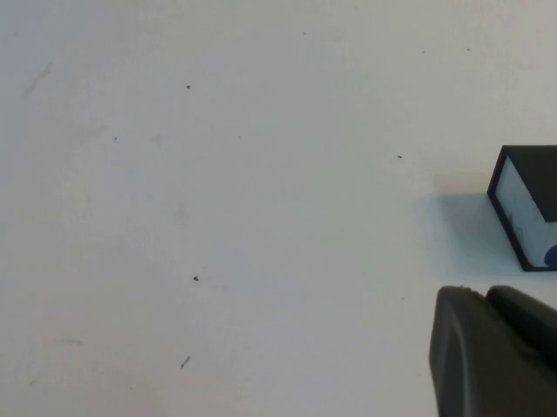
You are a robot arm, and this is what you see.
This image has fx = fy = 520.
Can you tell me which is farther away, the surface at (347, 148) or the surface at (414, 366)?
the surface at (347, 148)
Can you tell me which is farther away, the surface at (274, 217) or the surface at (325, 298)?
the surface at (274, 217)
Can you tell me which is farther away, the surface at (262, 359) or the surface at (323, 140)?
the surface at (323, 140)
Now find how far the surface at (345, 136) is from the surface at (414, 366). Use m.
0.197 meters
Is the surface at (345, 136) less than 0.22 meters away from where the picture was taken?
nope
